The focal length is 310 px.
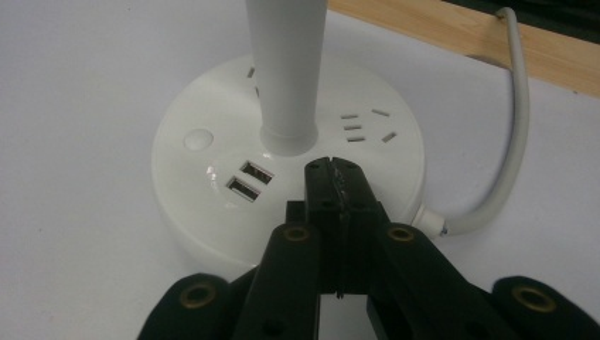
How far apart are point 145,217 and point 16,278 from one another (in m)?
0.053

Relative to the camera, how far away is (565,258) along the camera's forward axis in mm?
136

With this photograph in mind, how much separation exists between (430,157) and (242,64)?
0.357 feet

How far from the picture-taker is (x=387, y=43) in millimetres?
212

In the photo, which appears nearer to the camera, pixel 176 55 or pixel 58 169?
pixel 58 169

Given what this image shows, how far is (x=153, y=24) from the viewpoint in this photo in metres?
0.219

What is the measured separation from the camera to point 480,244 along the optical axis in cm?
13.8

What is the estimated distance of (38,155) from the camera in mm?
159

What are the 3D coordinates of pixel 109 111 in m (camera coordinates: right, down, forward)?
(-0.109, -0.034, 0.176)

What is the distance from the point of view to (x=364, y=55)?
0.668 ft

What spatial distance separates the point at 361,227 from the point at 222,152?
71 mm

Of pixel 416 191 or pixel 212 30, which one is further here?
pixel 212 30

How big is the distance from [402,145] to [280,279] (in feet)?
0.298

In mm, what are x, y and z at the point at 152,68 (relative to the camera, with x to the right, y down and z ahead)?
(-94, -65, 195)

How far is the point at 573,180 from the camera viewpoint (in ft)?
0.515

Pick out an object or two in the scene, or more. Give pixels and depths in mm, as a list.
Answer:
- stem [286,78]: 95 mm

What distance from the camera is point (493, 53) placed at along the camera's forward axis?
240 mm

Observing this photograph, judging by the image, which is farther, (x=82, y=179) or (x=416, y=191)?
(x=82, y=179)
